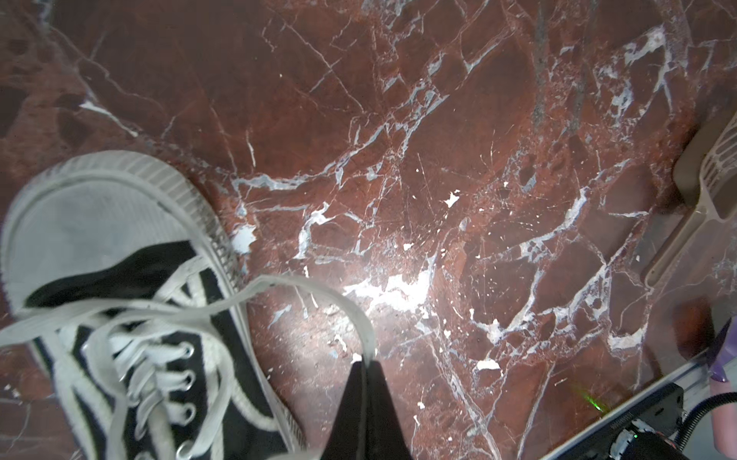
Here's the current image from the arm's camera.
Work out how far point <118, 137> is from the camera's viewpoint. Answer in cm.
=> The depth is 14.4 centimeters.
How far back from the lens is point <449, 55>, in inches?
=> That's 7.3 inches.
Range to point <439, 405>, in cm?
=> It's roughly 24.3 centimeters from the lens.
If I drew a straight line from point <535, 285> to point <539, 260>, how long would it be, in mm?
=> Roughly 24 millimeters.
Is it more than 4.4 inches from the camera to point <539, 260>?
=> Yes.
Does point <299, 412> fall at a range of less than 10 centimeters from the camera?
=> No.
